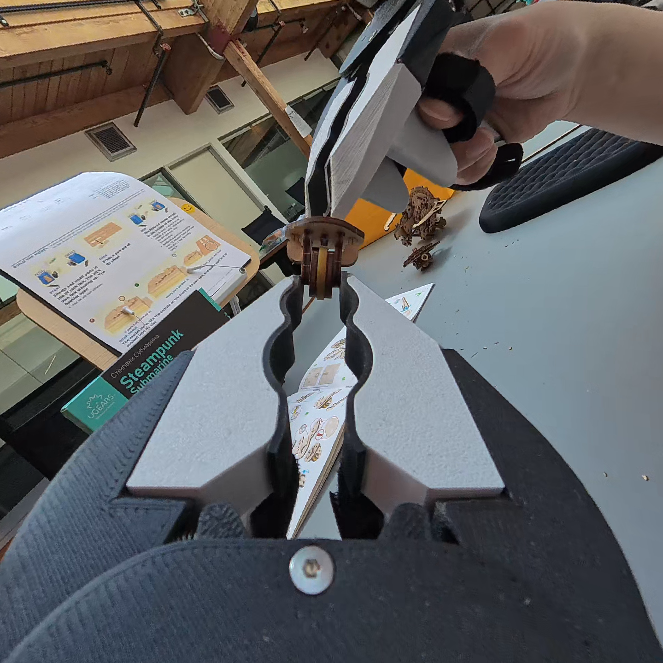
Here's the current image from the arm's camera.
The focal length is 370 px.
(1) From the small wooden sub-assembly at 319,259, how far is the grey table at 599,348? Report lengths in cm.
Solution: 18.2 cm
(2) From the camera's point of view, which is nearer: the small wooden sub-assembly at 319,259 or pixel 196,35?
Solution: the small wooden sub-assembly at 319,259
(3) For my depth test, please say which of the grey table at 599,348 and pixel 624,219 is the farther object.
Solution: pixel 624,219
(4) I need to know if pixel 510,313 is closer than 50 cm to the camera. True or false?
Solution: true
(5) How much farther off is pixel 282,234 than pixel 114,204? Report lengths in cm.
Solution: 222.9 cm
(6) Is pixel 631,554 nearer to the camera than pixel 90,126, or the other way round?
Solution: pixel 631,554
